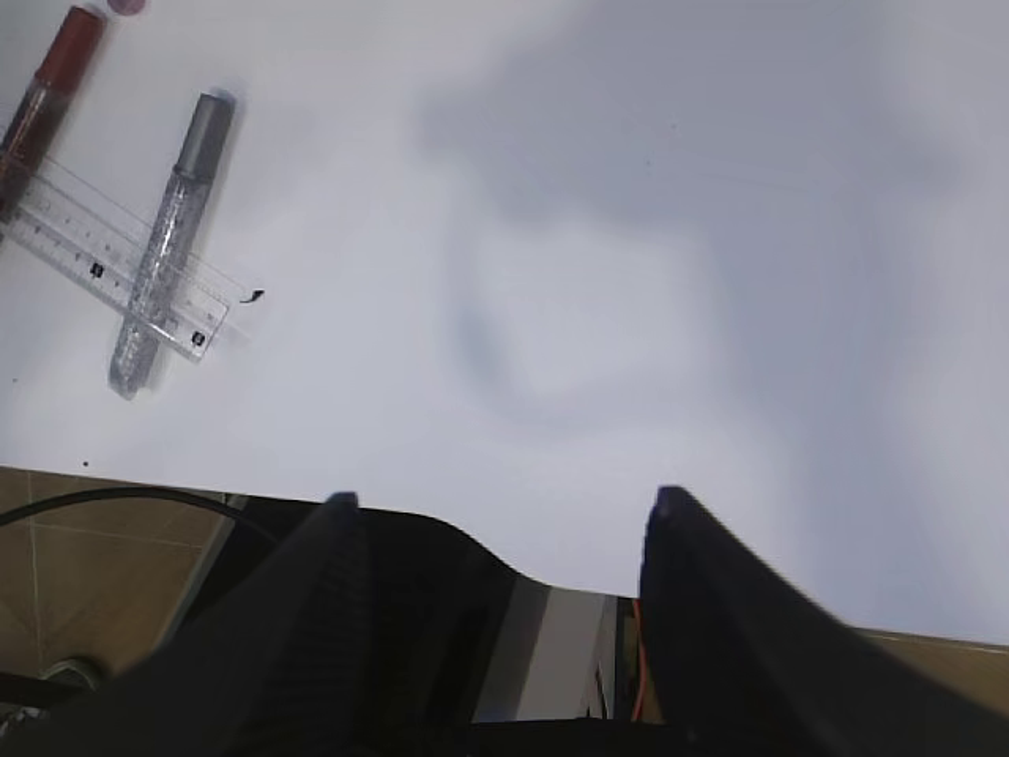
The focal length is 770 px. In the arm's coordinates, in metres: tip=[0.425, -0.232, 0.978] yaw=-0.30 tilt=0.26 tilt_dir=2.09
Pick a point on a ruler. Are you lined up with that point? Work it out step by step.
Ruler: at (51, 224)
Going straight down, the gripper lands at: (583, 298)
Gap right in the picture ≈ -0.220 m
Gap up in the picture ≈ 0.024 m
Picture right, in the arm's axes = (cos(yaw), sin(yaw)) = (cos(-0.30), sin(-0.30)) = (0.955, -0.296)
Picture up, in the arm's axes = (-sin(yaw), cos(yaw)) = (0.296, 0.955)
Move = gap right × picture right + gap up × picture up = -0.220 × (0.955, -0.296) + 0.024 × (0.296, 0.955) = (-0.203, 0.088) m
New position = tip + move = (0.425, -0.232) + (-0.203, 0.088) = (0.222, -0.144) m
Length of the move = √((-0.203)² + 0.088²) = 0.221 m
Lined up (within 0.02 m)? 0.221 ≥ 0.02, so no
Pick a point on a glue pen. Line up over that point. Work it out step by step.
Glue pen: at (191, 180)
Going straight down, the gripper lands at: (583, 298)
Gap right in the picture ≈ -0.154 m
Gap up in the picture ≈ 0.044 m
Picture right, in the arm's axes = (cos(yaw), sin(yaw)) = (cos(-0.30), sin(-0.30)) = (0.955, -0.296)
Picture up, in the arm's axes = (-sin(yaw), cos(yaw)) = (0.296, 0.955)
Move = gap right × picture right + gap up × picture up = -0.154 × (0.955, -0.296) + 0.044 × (0.296, 0.955) = (-0.134, 0.088) m
New position = tip + move = (0.425, -0.232) + (-0.134, 0.088) = (0.291, -0.144) m
Length of the move = √((-0.134)² + 0.088²) = 0.160 m
Lined up before the move (within 0.02 m)? 0.160 ≥ 0.02, so no
